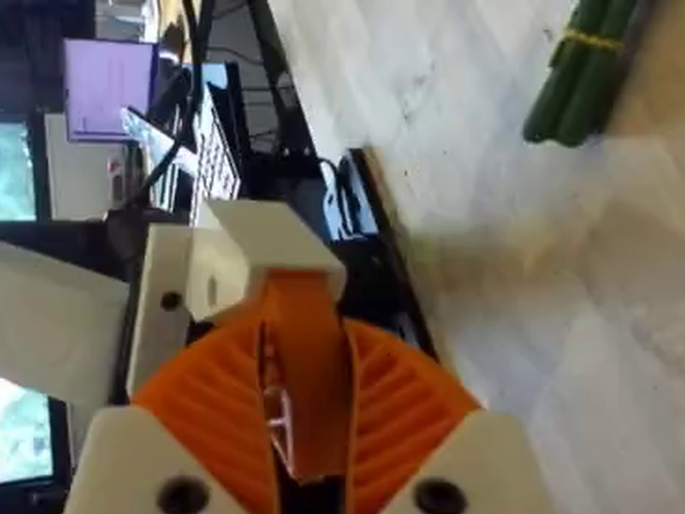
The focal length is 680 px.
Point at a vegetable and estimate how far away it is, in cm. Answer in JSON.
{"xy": [591, 75], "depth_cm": 25.5}
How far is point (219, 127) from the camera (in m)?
0.700
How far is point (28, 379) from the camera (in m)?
0.287
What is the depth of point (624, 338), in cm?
27.3
